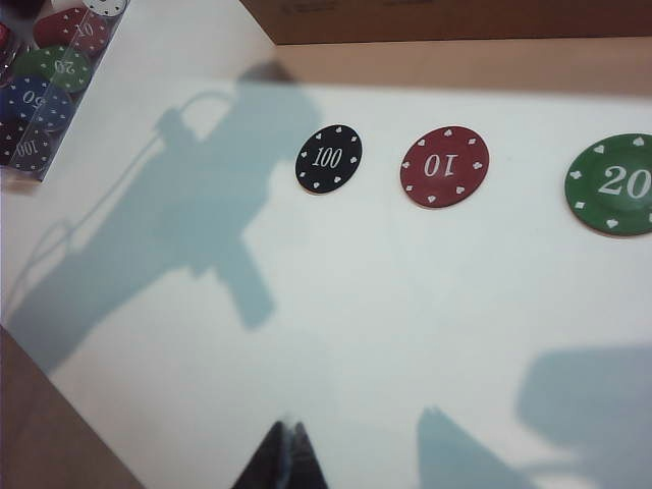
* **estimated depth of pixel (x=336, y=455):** 7.1 in
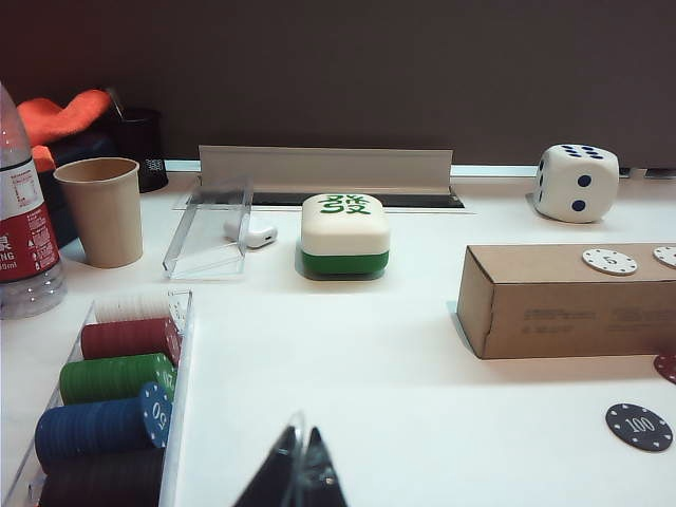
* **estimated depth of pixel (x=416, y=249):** 21.1 in
